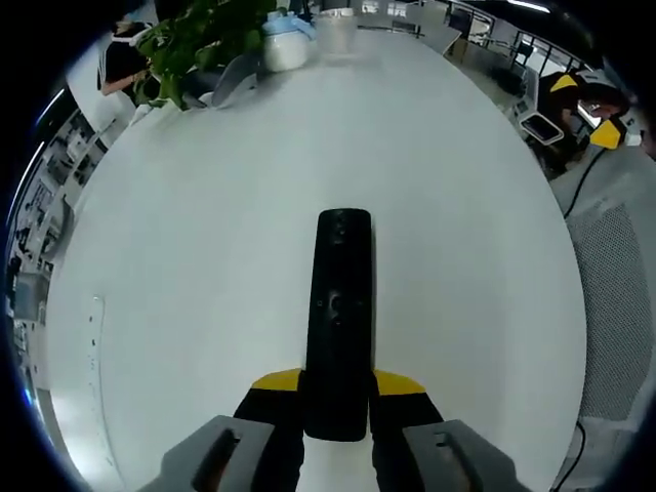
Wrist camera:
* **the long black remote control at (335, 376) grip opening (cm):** 3.7
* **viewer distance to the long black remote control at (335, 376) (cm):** 11.3
